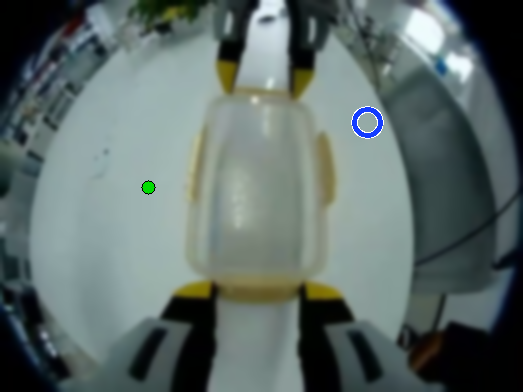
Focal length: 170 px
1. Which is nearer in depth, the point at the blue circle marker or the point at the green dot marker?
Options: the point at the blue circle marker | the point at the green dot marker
the point at the green dot marker
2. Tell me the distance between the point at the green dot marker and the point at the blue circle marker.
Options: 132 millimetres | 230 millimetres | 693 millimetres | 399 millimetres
399 millimetres
